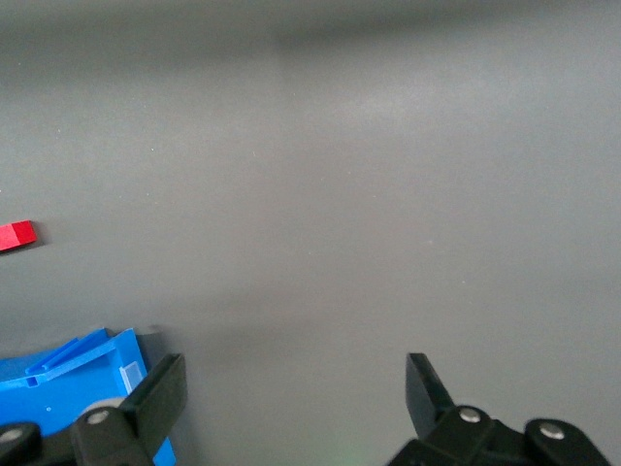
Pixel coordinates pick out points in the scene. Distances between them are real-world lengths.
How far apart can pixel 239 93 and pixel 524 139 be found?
1.414 ft

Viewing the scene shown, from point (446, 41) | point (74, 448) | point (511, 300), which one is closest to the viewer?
point (74, 448)

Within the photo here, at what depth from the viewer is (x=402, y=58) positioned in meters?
0.54

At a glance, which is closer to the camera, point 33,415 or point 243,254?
point 243,254

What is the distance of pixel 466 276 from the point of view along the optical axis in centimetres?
59.5

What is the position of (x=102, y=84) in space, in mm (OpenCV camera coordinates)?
(-312, -222, 552)

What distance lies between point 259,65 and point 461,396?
619 mm

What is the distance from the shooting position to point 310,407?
0.63 m

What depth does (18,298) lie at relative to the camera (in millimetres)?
606

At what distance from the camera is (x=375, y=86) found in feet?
1.80

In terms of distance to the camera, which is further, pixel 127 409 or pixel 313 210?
pixel 313 210

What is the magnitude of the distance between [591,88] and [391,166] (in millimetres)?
311

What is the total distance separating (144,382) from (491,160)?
570 mm

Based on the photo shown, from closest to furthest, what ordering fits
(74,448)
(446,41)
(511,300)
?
(74,448) < (446,41) < (511,300)

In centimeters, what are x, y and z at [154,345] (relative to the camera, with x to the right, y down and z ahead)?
(-26.1, 18.2, 61.6)

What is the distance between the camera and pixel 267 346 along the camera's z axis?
0.61 metres

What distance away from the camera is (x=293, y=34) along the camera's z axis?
21.25 inches

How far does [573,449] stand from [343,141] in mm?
510

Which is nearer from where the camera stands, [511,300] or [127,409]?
[127,409]

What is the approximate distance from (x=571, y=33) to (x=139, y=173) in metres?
0.67

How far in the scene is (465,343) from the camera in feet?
2.01

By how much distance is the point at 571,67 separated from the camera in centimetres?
54.2

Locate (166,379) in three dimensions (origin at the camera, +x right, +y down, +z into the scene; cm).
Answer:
(-5.2, 5.2, 13.3)
